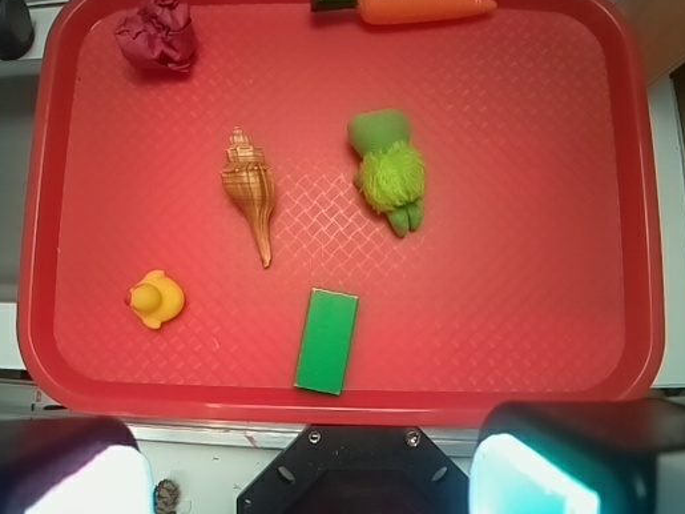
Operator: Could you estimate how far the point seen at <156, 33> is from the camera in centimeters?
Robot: 27.8 centimeters
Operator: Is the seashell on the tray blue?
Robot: No, it's brown and tan.
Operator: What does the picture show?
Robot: A red tray seen from above holds a seashell, a rubber duck, a green box, a fuzzy green toy, a carrot and a crumpled dark red item, with black gripper parts at the bottom edge.
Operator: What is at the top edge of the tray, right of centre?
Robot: An orange carrot, probably a toy.
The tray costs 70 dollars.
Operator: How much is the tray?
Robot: The tray costs 70 dollars.
